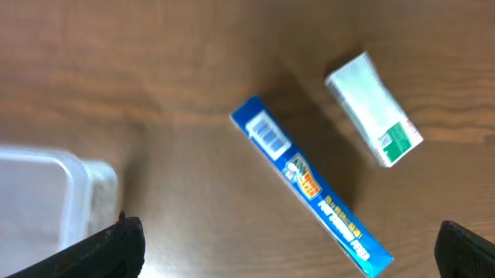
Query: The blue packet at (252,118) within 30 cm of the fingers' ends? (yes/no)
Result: yes
